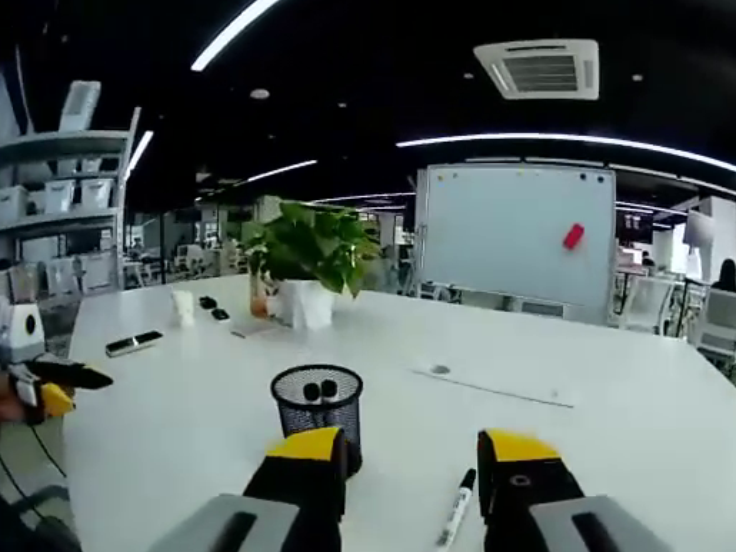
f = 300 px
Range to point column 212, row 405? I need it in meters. 0.371 m.
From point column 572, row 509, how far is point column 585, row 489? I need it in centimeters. 26.4 cm.
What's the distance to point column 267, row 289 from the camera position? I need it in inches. 34.2 in.
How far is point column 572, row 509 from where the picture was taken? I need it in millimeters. 48 mm.
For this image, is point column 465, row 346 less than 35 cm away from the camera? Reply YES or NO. NO.
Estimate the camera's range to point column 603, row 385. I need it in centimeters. 39.5 cm.
